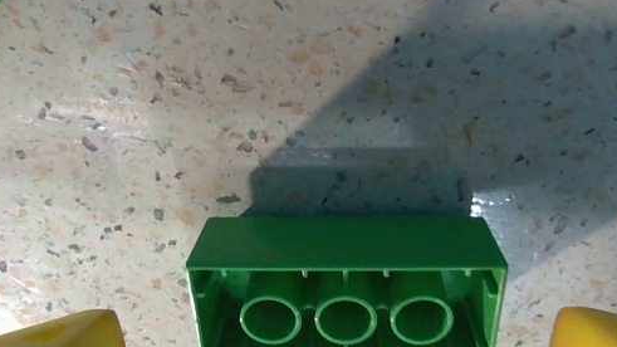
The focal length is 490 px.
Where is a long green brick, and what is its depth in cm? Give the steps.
Location: (348, 262)
Opposite edges: (191, 297), (503, 297)
Size in the image = 503 - 191 = 312 px
Physical size ≈ 6.4 cm
Distance = focal length · physical size / size in the image = 490 · 6.4 / 312 = 10.1 cm
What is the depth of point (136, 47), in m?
0.102
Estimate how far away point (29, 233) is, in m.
0.122
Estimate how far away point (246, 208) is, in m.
0.118
